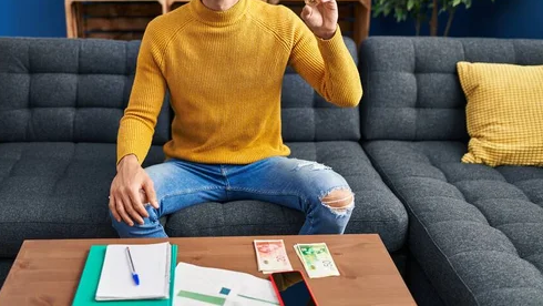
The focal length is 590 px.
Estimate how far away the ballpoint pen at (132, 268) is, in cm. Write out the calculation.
Opposite edges: (125, 247), (138, 285)
True span across the view ≈ 8.2 cm
Apparent span = √((138 - 125)² + (285 - 247)²) = 40 px
Distance = focal length × true span / apparent span = 590 × 8.2 / 40 = 121.0 cm
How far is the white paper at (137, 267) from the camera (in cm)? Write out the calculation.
Opposite edges: (100, 272), (170, 272)
True span across the view ≈ 14.3 cm
Apparent span = 170 - 100 = 70 px
Distance = focal length × true span / apparent span = 590 × 14.3 / 70 = 120.5 cm
